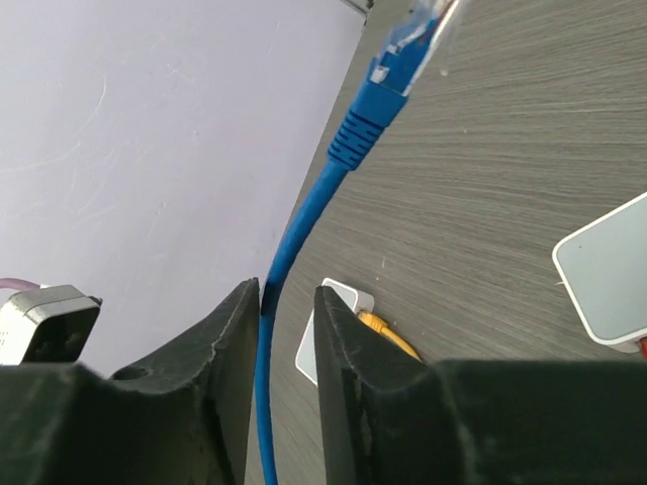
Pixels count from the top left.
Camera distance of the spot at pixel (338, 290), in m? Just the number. 0.460
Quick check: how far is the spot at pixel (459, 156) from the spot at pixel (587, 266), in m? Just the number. 0.173
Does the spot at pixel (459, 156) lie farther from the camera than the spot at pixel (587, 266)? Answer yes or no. Yes
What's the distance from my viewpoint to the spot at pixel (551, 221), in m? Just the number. 0.313
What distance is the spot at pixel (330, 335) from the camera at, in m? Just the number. 0.097
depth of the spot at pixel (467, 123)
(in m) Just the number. 0.410
